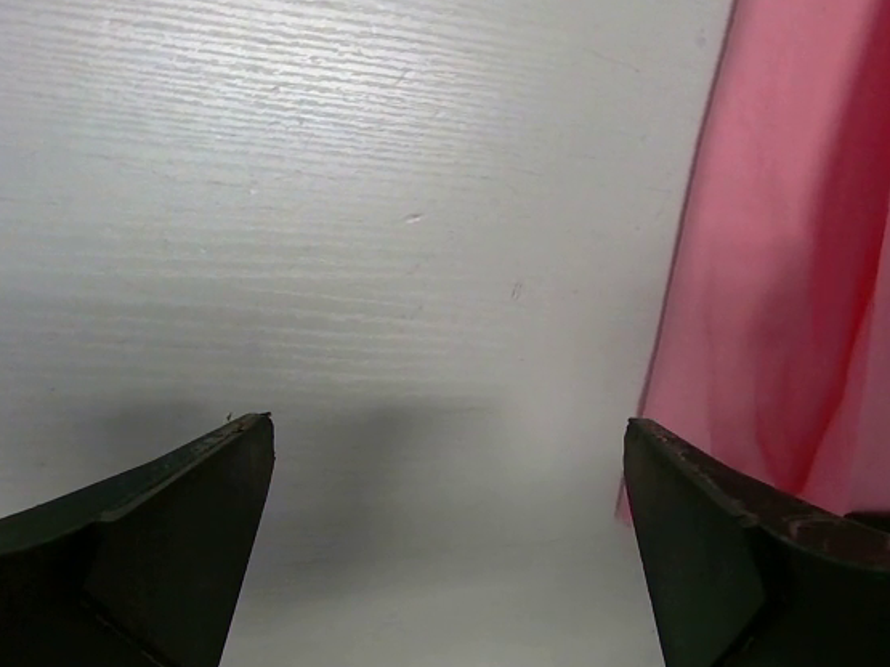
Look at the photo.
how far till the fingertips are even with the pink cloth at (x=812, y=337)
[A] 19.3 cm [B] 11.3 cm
[B] 11.3 cm
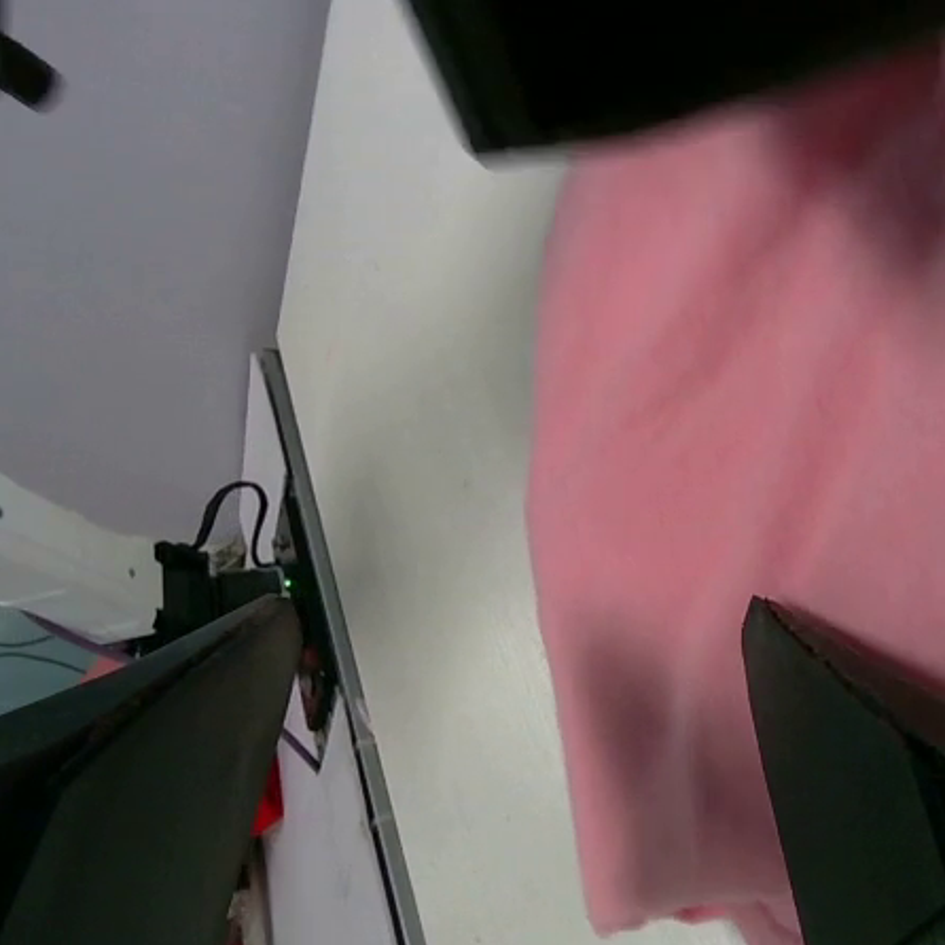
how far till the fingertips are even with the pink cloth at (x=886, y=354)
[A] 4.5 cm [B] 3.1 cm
[B] 3.1 cm
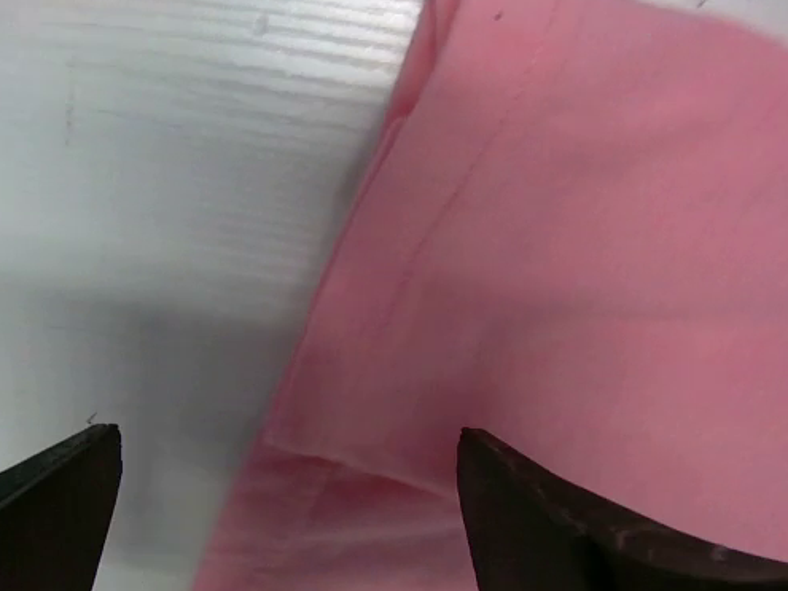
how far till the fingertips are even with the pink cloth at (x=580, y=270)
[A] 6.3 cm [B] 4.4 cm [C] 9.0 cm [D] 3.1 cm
[D] 3.1 cm
